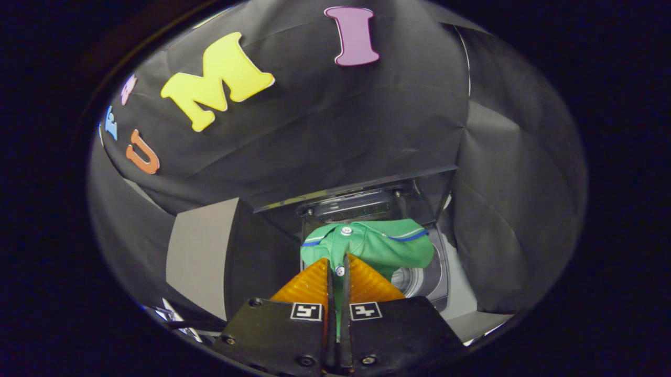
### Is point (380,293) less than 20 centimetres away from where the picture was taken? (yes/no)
Yes.

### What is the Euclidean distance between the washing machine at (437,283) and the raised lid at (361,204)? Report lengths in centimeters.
Around 28.9 centimetres.

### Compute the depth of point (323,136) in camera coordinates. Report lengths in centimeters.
Around 61.3 centimetres.

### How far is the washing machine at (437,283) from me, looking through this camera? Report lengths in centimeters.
Around 27.9 centimetres.

